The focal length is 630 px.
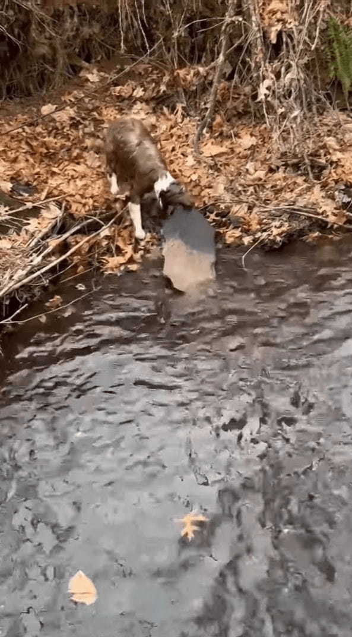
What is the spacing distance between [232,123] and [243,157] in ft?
2.78

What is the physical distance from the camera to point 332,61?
8883mm

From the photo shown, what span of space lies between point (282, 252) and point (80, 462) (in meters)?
3.59

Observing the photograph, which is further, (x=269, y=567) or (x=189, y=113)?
(x=189, y=113)

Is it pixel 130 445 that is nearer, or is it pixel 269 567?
pixel 269 567

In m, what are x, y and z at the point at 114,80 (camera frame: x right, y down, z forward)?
(-0.96, -3.70, 9.76)

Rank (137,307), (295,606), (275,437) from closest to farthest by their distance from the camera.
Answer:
1. (295,606)
2. (275,437)
3. (137,307)

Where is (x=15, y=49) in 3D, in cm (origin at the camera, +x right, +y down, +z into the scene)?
(-243, -407, 948)

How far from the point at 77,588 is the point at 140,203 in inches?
183

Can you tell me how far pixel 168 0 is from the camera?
30.2ft

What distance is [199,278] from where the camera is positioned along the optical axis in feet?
23.6

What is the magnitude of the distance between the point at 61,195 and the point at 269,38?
11.5 feet

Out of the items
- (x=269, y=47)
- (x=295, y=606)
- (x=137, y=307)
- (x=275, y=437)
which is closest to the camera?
(x=295, y=606)

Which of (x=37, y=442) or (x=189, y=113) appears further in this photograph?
(x=189, y=113)

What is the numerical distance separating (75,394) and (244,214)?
132 inches

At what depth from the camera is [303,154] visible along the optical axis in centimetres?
841

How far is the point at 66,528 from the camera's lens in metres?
4.89

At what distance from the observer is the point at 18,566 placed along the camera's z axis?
468 centimetres

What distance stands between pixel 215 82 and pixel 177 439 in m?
5.39

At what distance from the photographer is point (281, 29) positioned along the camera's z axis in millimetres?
8266

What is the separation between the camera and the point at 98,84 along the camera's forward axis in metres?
9.77

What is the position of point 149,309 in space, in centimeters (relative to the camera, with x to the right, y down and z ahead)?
(-29, -10, 692)

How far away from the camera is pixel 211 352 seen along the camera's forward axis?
6262 mm
